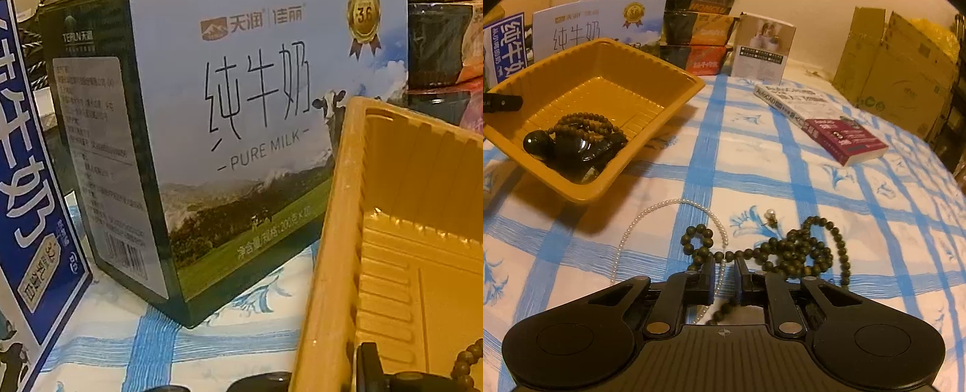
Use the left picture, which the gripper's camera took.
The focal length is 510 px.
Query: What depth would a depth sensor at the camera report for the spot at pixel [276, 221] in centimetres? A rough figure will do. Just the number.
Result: 34
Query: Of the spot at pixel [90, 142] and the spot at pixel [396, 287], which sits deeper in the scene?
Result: spot at pixel [90, 142]
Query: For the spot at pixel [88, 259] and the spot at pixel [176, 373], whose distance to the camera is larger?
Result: spot at pixel [88, 259]
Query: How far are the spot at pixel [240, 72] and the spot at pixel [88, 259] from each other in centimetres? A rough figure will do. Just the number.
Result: 21
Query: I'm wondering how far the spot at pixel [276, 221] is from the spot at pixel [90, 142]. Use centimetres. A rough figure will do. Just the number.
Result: 14
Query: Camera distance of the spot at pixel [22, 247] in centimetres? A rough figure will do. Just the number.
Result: 30
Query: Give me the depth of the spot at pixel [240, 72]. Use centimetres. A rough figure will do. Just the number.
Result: 29
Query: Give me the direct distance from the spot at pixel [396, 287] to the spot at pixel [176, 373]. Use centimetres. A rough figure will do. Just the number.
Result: 13
